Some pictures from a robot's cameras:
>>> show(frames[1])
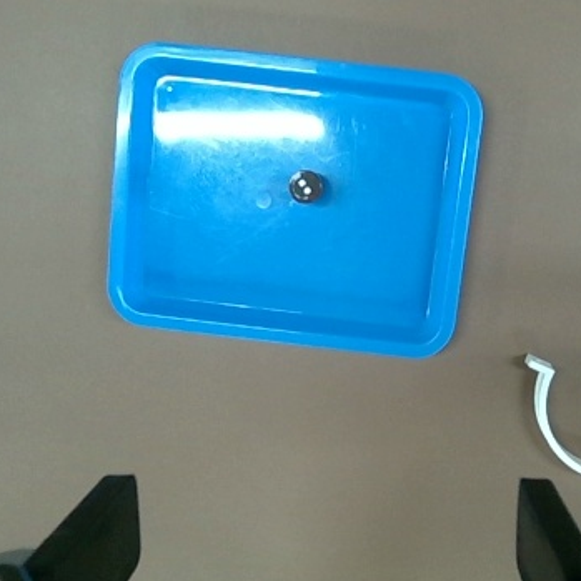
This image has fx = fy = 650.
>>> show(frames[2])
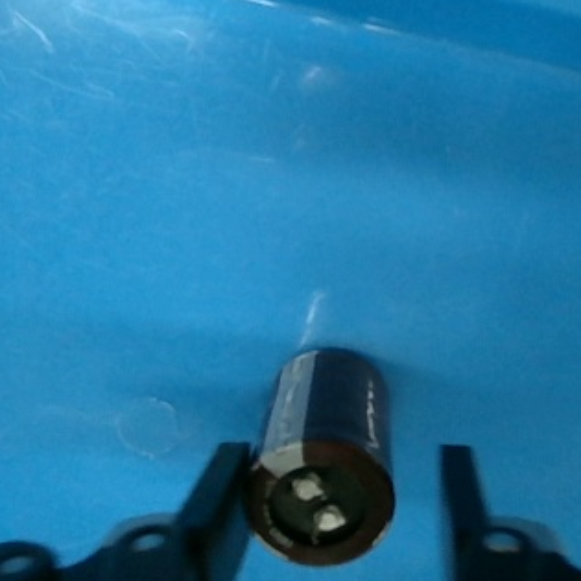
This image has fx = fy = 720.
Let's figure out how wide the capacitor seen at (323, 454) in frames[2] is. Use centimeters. 2.8 cm.
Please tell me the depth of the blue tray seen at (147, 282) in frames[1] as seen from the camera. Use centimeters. 64.0 cm.
